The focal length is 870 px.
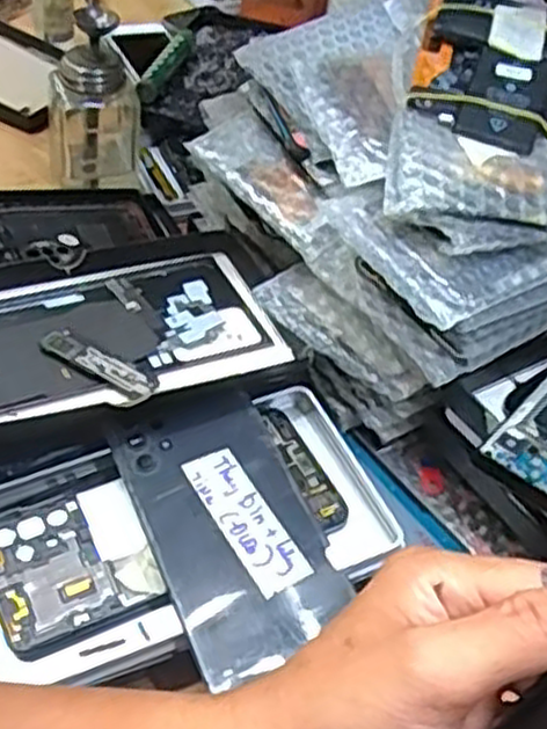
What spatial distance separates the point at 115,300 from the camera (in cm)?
44.2

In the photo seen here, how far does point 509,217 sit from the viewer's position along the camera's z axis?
36.3cm

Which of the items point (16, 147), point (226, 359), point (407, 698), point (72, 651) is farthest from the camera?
point (16, 147)

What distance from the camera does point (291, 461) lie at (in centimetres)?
40.4

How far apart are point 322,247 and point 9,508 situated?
187mm

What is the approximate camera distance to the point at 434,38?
1.376 feet

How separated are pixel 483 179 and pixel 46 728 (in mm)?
266

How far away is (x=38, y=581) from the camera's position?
35.8cm

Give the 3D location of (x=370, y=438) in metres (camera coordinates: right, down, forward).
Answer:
(0.048, 0.038, 0.442)

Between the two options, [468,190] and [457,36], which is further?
[457,36]

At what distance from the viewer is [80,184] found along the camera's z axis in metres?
0.556

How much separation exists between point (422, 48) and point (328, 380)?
0.523ft

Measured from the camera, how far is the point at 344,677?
0.813ft

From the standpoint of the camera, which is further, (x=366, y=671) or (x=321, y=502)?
(x=321, y=502)

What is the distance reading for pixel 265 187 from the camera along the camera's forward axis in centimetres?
42.1

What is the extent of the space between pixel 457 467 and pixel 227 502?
0.412 feet

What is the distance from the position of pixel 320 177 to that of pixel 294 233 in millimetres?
29

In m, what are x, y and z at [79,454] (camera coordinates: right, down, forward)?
(-0.090, 0.042, 0.391)

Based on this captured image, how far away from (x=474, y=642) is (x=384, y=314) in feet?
0.578

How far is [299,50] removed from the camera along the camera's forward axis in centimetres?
43.5

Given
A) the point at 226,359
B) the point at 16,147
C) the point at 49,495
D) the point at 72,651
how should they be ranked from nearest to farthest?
the point at 72,651 < the point at 49,495 < the point at 226,359 < the point at 16,147

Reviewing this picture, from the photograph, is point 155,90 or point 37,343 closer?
point 37,343

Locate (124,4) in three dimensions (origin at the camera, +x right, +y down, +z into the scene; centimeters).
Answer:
(-14.2, -33.8, 82.8)
